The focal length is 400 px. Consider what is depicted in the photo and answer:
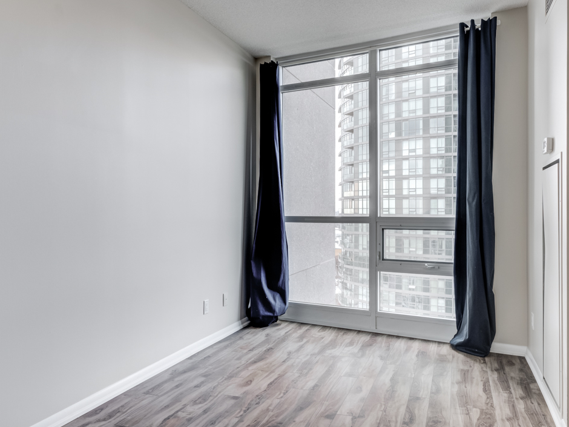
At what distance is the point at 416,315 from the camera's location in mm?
3549

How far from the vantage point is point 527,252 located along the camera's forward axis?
3.02m

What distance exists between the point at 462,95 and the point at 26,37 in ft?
9.63

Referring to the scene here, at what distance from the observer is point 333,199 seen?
402 centimetres

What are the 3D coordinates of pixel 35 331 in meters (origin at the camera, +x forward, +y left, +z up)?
(2.19, 1.26, -0.60)

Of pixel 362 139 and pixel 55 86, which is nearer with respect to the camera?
pixel 55 86

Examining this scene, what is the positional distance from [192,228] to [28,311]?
53.7 inches

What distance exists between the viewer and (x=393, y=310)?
3.67 metres

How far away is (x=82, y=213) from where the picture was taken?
7.99ft

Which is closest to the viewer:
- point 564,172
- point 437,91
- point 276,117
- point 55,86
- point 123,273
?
point 564,172

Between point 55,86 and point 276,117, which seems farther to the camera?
point 276,117

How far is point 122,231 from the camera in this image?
272 centimetres

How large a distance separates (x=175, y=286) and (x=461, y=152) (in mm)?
2524

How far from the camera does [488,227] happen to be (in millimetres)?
3097

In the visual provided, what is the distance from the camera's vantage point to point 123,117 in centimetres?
273

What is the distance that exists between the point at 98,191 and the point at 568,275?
2640 millimetres

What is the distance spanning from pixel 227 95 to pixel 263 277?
1774 millimetres

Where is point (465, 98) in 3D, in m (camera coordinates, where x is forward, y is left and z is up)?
(3.19, -1.50, 0.95)

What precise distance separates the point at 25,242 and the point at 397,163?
9.28 feet

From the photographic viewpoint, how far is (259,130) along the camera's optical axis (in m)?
4.25

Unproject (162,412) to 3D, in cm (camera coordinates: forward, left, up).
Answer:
(241, 69, -115)

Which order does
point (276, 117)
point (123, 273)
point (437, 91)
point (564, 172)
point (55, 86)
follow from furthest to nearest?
point (276, 117)
point (437, 91)
point (123, 273)
point (55, 86)
point (564, 172)

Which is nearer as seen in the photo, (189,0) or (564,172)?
(564,172)
